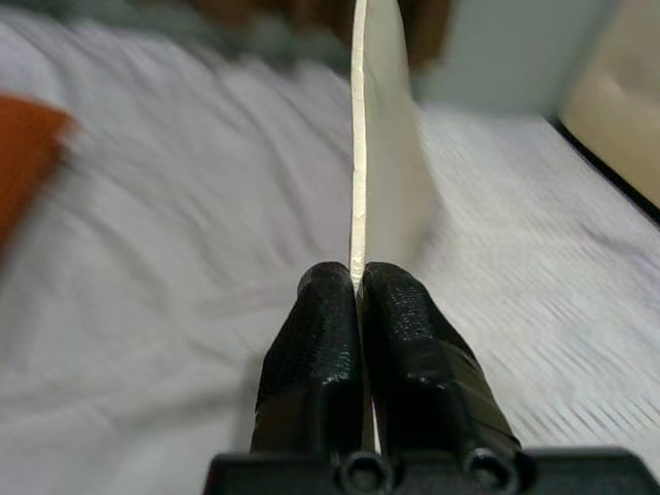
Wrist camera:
Question: How far off is point (147, 465) from whoever took this picture, in centimetres? Number only.
Answer: 29.4

Question: I need to know which is nearer the camera, point (284, 154) or point (539, 143).
Answer: point (284, 154)

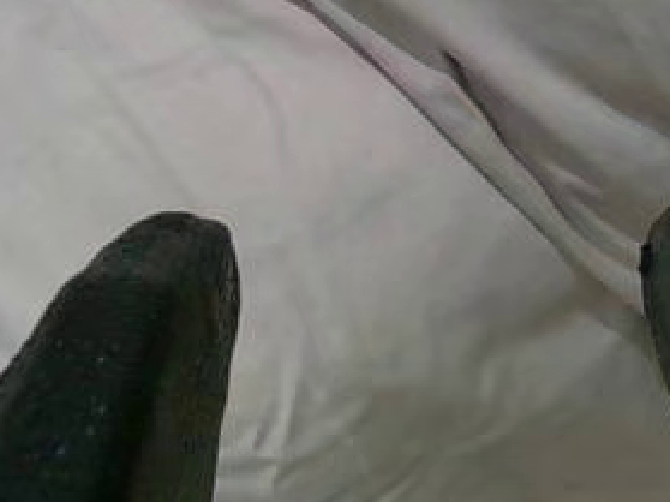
Question: How far off is point (366, 282) from whoever took this picture, in centimetres? Number only.
Answer: 26.8

Question: I need to know which is nearer the camera, point (193, 176) or point (111, 419).
Answer: point (111, 419)

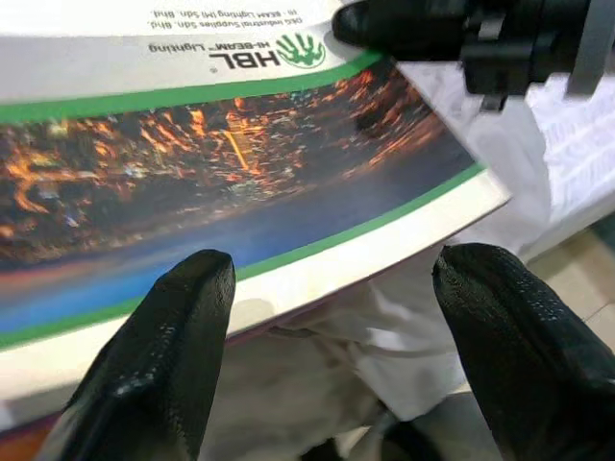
Question: How far off is point (36, 337) from whoever took this picture, in centimetres? Number only.
Answer: 10.9

Question: I need to know which is nearer the camera, point (54, 37) or point (46, 255).
Answer: point (46, 255)

